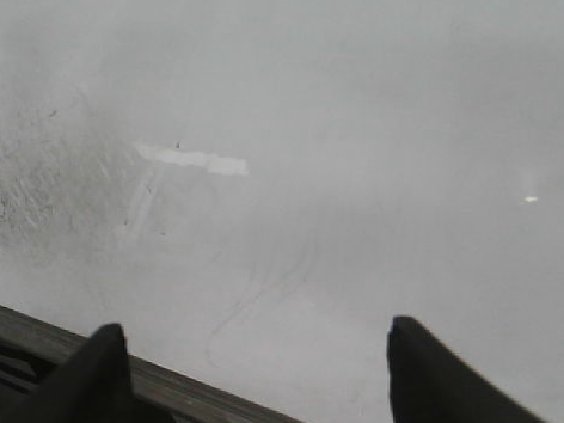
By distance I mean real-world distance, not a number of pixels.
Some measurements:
distance from the spot at pixel (537, 228) to the spot at pixel (338, 102) is roughly 9 cm
In this photo, of the spot at pixel (537, 228) and the spot at pixel (104, 91), the more distant one is the spot at pixel (104, 91).
Depth-wise, of the spot at pixel (130, 396) and the spot at pixel (225, 210), the nearer is the spot at pixel (130, 396).
The straight-line distance between the spot at pixel (225, 210) and the spot at pixel (130, 396) is 17 cm.
The spot at pixel (497, 360) and the spot at pixel (435, 153) sit about 8 cm from each other.
The distance from the camera to the spot at pixel (338, 102) is 25 cm.
The distance between the lens and the spot at pixel (435, 153) is 23 cm.
The distance between the lens and the spot at pixel (497, 360) is 23 cm.
